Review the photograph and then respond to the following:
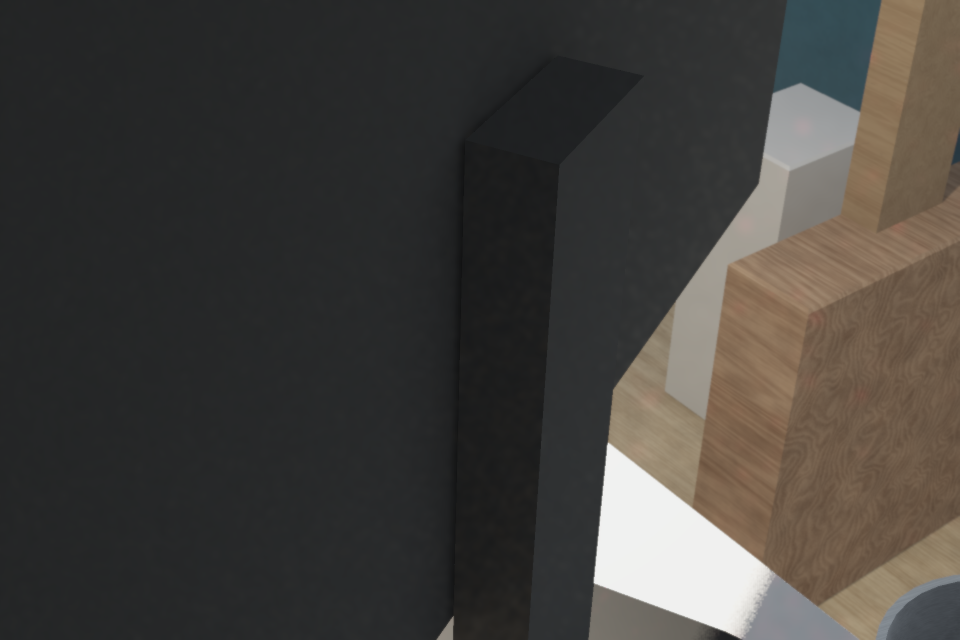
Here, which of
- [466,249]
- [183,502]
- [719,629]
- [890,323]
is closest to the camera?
[183,502]

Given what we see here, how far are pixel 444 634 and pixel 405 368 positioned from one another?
0.812ft

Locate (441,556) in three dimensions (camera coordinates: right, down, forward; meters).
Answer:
(-0.011, 0.069, 0.435)

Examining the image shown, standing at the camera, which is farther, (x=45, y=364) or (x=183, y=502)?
(x=183, y=502)

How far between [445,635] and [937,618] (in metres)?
0.193

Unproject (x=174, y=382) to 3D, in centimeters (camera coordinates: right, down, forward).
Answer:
(-5.6, 1.2, 27.5)

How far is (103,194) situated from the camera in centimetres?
24.0

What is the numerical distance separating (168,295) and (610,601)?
38.0cm

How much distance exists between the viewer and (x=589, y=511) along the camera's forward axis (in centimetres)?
46.9

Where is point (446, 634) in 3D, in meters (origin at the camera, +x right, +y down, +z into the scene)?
(-0.013, 0.125, 0.592)

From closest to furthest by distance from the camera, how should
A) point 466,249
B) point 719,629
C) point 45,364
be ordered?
point 45,364, point 466,249, point 719,629

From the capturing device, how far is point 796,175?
6.363ft

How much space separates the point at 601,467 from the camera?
46.7cm

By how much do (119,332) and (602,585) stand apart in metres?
0.410

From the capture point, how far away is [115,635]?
0.924 feet

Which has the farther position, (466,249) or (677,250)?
(677,250)

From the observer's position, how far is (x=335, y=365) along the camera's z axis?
335mm

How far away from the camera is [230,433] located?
300 mm

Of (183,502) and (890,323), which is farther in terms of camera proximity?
(890,323)

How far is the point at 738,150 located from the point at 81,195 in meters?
0.435

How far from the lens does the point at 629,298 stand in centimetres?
54.1

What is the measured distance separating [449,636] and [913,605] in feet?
0.621

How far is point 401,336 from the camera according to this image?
14.33 inches
